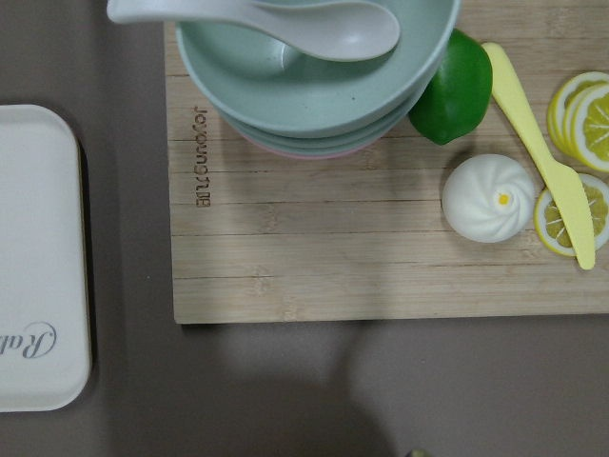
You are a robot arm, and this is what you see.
pixel (219, 367) camera distance: 33.4 centimeters.
sensor-to-pixel (257, 124) distance: 19.8 centimeters.
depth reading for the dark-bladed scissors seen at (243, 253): Not in view.
the wooden board seen at (381, 238) depth: 31.4 centimeters.
